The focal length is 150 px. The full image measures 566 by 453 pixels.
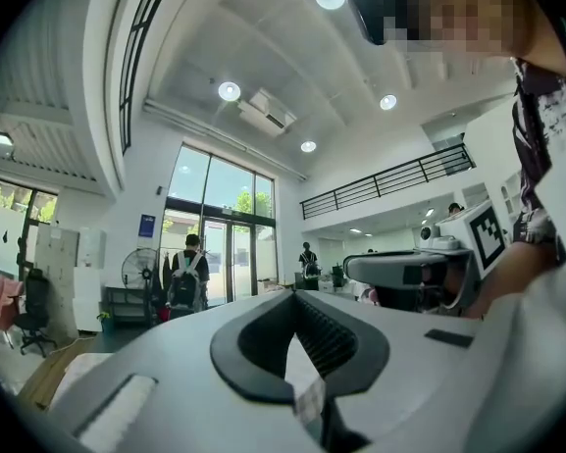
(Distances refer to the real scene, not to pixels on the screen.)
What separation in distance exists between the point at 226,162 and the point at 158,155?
2.122 m

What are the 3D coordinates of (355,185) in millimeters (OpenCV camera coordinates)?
(2466, -1376, 4610)

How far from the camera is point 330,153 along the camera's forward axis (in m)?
5.438

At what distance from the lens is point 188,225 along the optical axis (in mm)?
3410

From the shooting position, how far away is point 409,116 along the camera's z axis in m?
3.274

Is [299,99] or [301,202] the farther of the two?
[301,202]

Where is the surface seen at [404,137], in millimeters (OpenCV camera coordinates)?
(3920, -2841, 3473)

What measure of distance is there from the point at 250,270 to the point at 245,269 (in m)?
0.173

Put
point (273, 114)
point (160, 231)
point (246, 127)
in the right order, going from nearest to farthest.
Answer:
point (160, 231), point (273, 114), point (246, 127)

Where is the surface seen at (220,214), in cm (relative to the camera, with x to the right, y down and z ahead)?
(-181.1, -34.4, 409.4)

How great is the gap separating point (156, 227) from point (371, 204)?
576.7 cm

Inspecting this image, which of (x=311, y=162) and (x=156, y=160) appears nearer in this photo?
(x=156, y=160)

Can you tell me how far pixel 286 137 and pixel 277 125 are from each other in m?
1.556

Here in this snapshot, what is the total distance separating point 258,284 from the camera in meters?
4.487

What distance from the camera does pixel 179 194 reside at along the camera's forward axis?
331.4 centimetres

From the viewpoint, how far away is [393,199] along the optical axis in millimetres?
3690

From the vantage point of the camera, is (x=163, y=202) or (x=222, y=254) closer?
(x=163, y=202)

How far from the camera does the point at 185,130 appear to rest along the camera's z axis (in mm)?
3361

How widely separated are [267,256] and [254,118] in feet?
14.682

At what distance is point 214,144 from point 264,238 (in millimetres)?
3471

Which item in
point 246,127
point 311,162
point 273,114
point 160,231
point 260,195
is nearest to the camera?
point 160,231

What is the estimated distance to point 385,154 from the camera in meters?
3.938

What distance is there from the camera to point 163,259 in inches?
106.36
